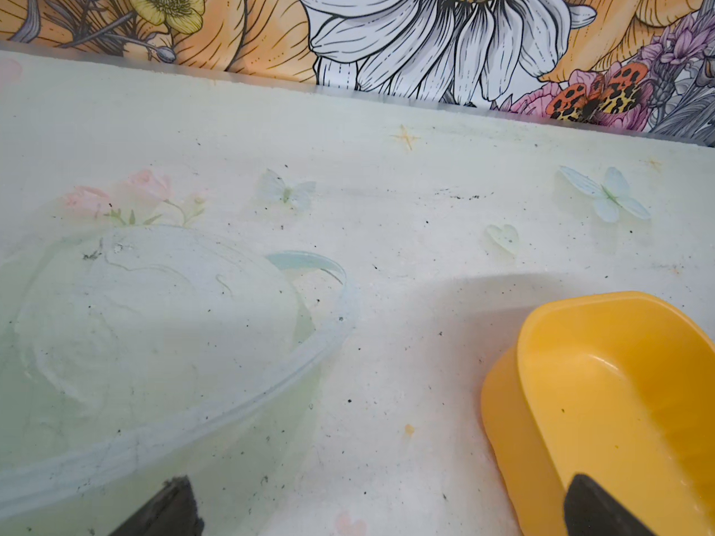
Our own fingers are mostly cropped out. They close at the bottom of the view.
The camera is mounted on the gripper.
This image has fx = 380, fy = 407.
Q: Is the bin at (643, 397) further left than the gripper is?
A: no
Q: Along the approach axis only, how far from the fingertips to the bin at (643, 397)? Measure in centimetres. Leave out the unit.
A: 16.1
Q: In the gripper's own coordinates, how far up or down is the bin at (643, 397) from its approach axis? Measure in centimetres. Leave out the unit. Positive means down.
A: 11.4
